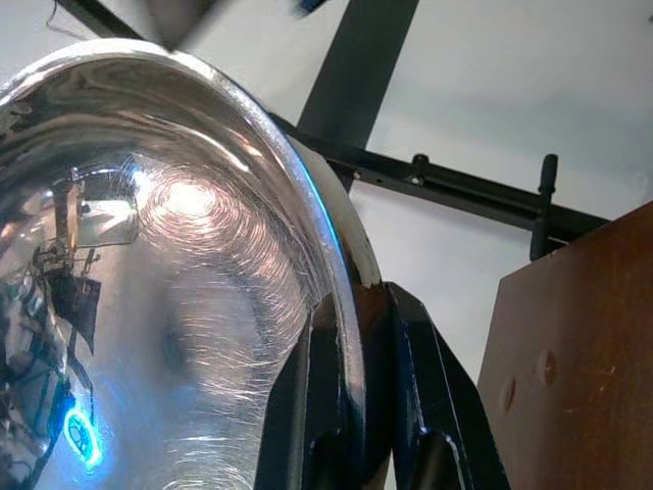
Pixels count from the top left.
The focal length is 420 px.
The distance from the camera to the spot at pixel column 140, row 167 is 13.6 cm.
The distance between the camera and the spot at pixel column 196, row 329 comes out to 13.0 cm.
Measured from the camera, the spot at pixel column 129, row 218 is 14.0 cm away.
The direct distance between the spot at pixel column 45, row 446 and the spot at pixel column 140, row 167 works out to 9.7 cm.
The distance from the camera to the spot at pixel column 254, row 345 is 12.2 cm.
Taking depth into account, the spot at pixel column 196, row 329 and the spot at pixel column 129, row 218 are 4.5 cm apart.
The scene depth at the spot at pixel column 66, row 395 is 13.9 cm.
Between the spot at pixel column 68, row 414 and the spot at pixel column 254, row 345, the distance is 7.1 cm.
